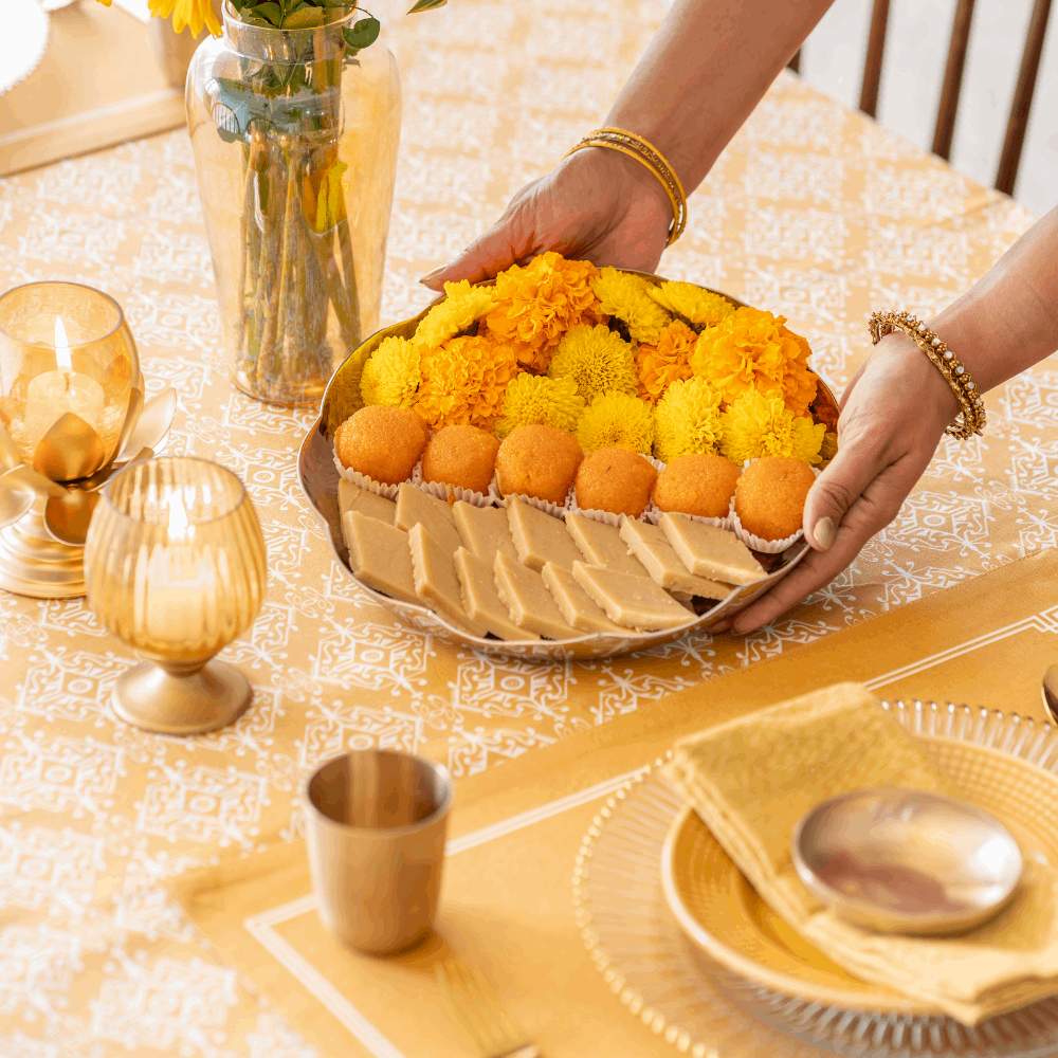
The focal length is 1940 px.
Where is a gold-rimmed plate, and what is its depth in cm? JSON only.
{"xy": [433, 623], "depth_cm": 99.1}
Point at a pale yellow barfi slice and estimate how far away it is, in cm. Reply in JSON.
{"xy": [667, 562], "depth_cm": 102.5}
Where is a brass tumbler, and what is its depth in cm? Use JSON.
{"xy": [378, 846], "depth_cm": 79.6}
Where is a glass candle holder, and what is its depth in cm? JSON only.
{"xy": [176, 589], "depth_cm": 90.6}
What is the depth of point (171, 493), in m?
0.951
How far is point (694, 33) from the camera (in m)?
1.317
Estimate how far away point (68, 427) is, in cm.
103.4
